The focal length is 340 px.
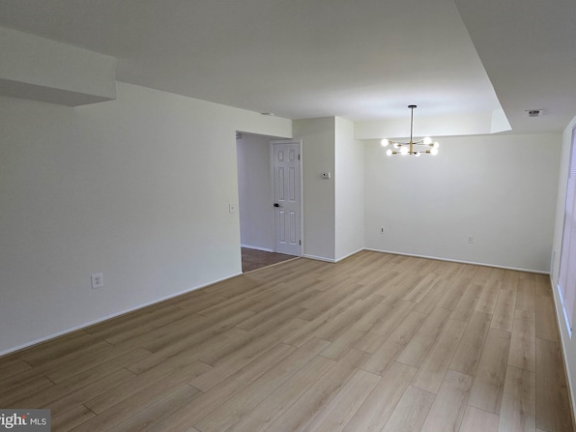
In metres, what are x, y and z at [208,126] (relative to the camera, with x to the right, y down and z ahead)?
(-1.06, -1.19, 4.46)

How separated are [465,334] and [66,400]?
134 inches

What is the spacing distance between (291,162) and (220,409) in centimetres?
449

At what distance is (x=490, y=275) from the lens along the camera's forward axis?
16.7 feet

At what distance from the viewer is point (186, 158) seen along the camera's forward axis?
423 cm

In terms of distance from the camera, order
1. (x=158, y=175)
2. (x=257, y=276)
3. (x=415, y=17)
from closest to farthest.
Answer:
(x=415, y=17), (x=158, y=175), (x=257, y=276)

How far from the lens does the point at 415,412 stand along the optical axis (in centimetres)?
222

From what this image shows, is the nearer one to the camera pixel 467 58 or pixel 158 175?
pixel 467 58

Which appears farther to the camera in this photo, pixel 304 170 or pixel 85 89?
pixel 304 170

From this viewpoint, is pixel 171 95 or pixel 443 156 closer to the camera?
pixel 171 95

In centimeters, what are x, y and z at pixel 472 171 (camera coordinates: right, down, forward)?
(302, -73, 549)

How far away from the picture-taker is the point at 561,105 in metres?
2.84

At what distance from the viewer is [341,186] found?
19.0 ft

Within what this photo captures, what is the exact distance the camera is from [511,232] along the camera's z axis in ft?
17.4

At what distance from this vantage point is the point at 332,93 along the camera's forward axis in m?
3.81

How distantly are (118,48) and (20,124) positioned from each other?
1.15 m

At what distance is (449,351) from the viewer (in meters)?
2.97

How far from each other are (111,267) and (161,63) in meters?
2.13

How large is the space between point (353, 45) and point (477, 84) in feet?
5.76

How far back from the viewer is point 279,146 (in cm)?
621

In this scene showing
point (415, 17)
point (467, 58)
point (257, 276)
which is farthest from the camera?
point (257, 276)

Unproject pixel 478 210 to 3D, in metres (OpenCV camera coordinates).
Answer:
(3.14, -0.10, 5.51)

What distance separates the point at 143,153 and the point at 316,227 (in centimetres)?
316
